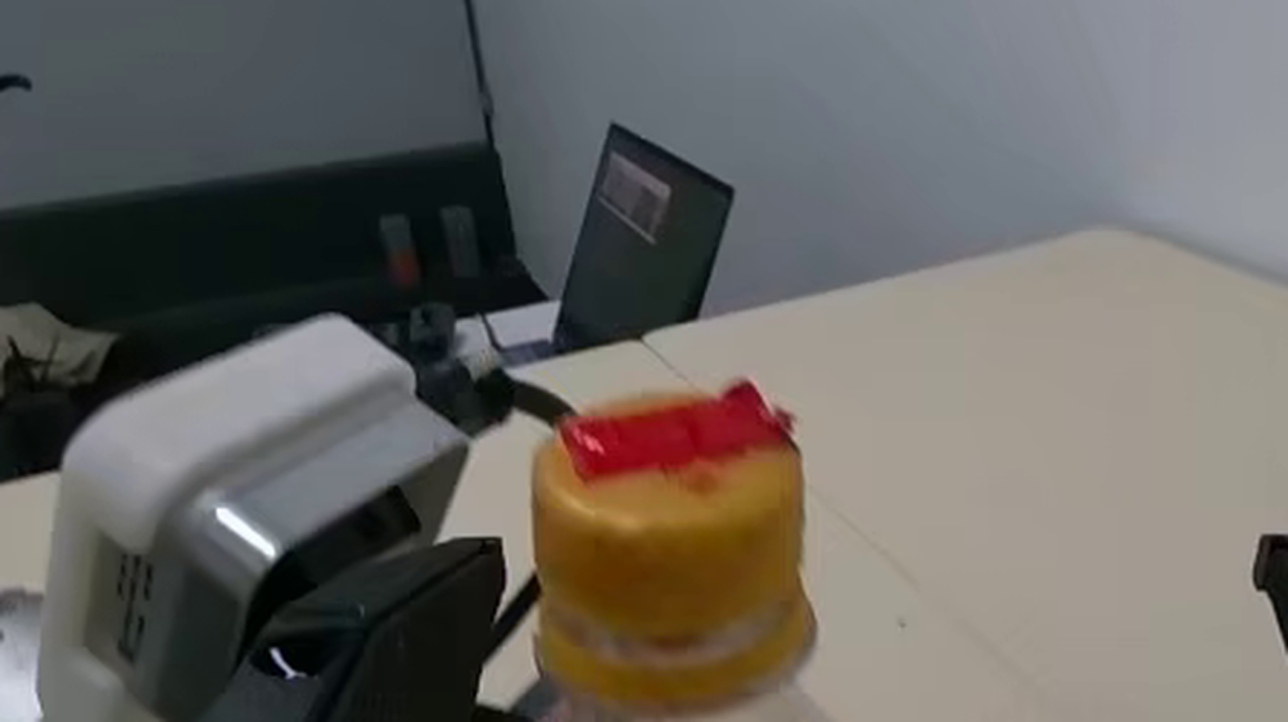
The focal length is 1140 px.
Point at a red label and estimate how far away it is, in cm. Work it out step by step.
Position in the image: (726, 425)
Edges: (571, 455), (780, 410)
Span in the image = sqrt((780 - 571)^2 + (455 - 410)^2) = 214 px
Real span ≈ 2.3 cm
Depth = focal length * real span / span in the image = 1140 * 2.3 / 214 = 12.3 cm
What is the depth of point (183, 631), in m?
0.129
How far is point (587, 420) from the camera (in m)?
0.118
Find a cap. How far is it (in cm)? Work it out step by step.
Position in the image: (668, 492)
Edges: (660, 396), (678, 704)
Span in the image = sqrt((678 - 660)^2 + (704 - 396)^2) = 309 px
Real span ≈ 3.2 cm
Depth = focal length * real span / span in the image = 1140 * 3.2 / 309 = 11.8 cm
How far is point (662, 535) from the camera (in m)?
0.105
